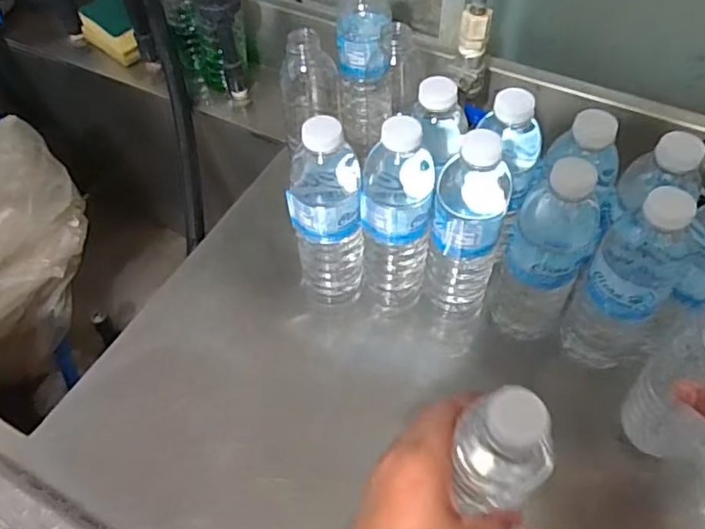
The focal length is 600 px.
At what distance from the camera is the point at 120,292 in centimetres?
102.0

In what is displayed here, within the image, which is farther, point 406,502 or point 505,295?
point 505,295

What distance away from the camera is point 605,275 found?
1.503ft

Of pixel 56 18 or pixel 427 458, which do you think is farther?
pixel 56 18

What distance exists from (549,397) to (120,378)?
401 mm

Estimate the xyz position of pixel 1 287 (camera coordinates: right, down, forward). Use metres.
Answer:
(-0.489, 0.032, 0.837)

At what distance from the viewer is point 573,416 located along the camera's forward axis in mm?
550

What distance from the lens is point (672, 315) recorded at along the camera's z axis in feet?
1.624

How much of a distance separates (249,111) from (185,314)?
342 mm

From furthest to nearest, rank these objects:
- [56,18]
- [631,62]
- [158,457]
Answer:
1. [56,18]
2. [631,62]
3. [158,457]

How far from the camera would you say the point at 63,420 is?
53.9 centimetres

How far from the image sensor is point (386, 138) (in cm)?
46.0

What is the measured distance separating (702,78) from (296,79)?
450 mm

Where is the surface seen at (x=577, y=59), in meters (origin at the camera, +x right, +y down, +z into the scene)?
(0.266, -0.242, 0.699)

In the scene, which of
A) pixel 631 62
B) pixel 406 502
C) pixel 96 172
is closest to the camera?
pixel 406 502

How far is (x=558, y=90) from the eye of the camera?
2.097 feet

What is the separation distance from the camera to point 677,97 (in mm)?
672

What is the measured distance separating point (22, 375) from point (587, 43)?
2.737 feet

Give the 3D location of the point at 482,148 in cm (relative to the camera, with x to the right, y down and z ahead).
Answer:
(9.9, -8.8, 45.1)

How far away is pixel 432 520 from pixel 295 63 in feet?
1.315

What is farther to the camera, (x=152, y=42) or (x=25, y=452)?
(x=152, y=42)

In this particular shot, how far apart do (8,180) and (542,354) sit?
64.7 cm

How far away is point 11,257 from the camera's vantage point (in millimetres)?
770
